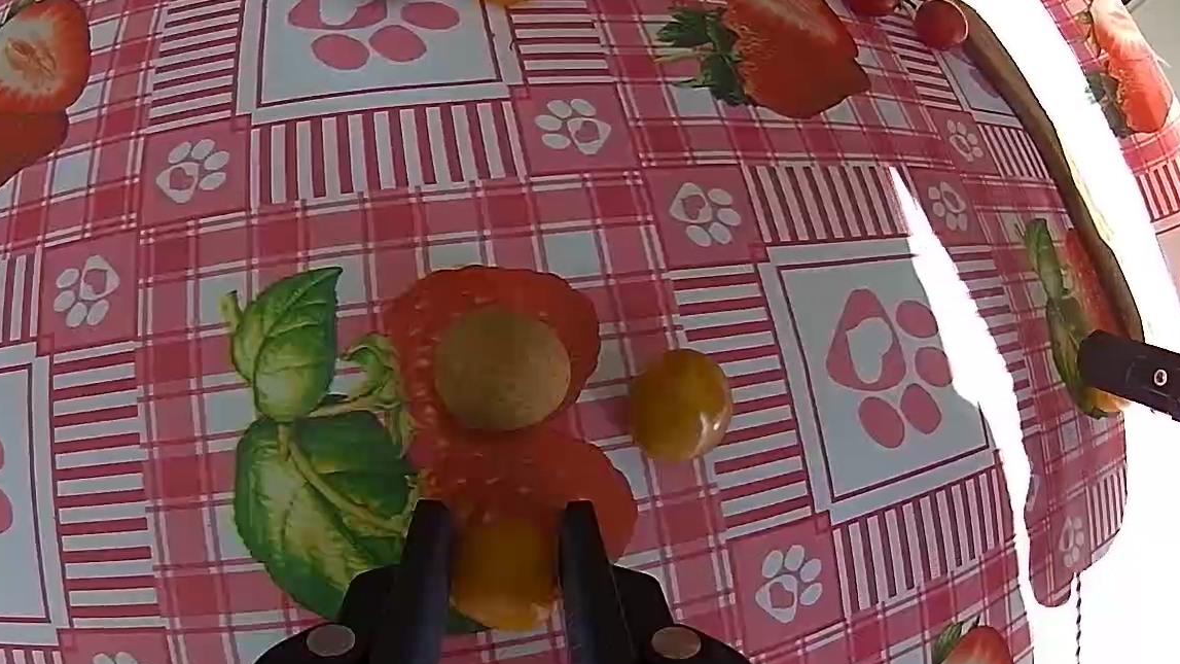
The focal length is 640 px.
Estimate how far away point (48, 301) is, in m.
0.13
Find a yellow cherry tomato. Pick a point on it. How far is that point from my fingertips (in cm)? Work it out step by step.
Where the fingertips would meet: at (504, 522), depth ~ 13.1 cm
Yellow cherry tomato: at (679, 399), depth ~ 12.4 cm
Ahead = object depth - fingertip depth = 12.4 - 13.1 = -0.7 cm
Right of the fingertips ~ 3.5 cm
Down from the fingertips ~ -2.6 cm
Straight-line distance = sqrt(ahead**2 + right**2 + down**2) = sqrt((-0.7)**2 + 3.5**2 + (-2.6)**2) = 4.4 cm
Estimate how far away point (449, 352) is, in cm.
12.2
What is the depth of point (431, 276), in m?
0.14
